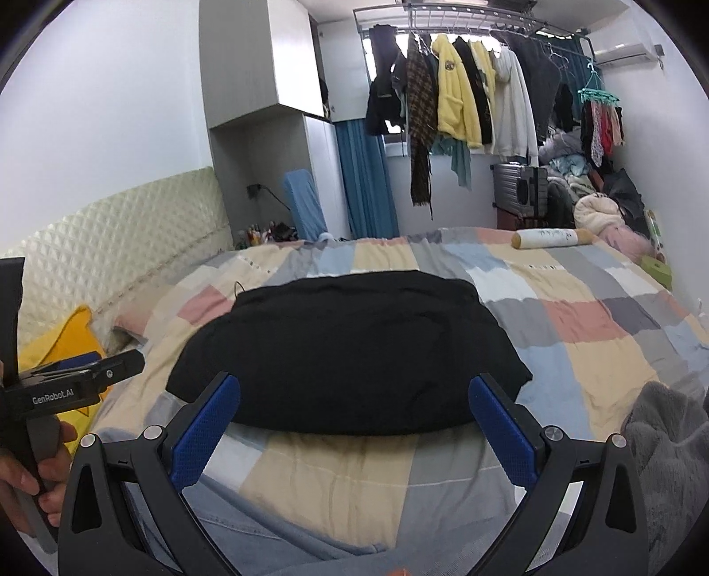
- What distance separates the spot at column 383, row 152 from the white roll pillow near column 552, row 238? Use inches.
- 66.2 in
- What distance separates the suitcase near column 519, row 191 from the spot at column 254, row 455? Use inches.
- 84.0 in
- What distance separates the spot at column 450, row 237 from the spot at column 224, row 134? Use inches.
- 53.6 in
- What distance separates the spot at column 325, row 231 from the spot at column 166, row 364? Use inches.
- 49.1 in
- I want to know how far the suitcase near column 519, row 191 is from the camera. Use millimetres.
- 1621 mm
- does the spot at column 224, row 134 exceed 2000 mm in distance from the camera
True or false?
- False
